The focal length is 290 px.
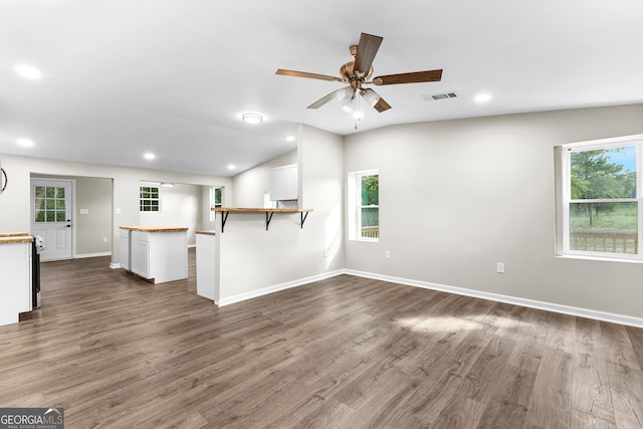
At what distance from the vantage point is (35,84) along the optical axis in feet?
10.5

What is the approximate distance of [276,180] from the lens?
251 inches

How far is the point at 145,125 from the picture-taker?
462cm

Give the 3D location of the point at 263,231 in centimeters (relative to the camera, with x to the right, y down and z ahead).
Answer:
(-84, 25, 421)

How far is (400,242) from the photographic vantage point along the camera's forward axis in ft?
15.6

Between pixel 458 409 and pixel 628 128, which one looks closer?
pixel 458 409

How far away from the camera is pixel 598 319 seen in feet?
10.5

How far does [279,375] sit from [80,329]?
230 centimetres

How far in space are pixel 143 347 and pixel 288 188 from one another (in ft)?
13.3

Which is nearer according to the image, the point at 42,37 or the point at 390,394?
the point at 390,394

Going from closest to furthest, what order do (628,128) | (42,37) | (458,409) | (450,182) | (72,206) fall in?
(458,409), (42,37), (628,128), (450,182), (72,206)

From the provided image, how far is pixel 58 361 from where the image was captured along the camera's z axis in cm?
230

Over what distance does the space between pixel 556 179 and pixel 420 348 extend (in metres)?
2.76

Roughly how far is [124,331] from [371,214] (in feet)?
12.8

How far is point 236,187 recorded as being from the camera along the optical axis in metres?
8.30

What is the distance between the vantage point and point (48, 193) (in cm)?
744

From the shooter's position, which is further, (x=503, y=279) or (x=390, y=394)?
(x=503, y=279)

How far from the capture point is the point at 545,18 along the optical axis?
6.32 ft

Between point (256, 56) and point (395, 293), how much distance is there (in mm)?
3420

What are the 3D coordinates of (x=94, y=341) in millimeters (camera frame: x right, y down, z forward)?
(-2074, 1159, 2664)

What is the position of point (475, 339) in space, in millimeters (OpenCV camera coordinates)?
(1435, 1160, 2709)

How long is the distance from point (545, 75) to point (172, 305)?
475 cm

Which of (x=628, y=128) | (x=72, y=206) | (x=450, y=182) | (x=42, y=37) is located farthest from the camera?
(x=72, y=206)
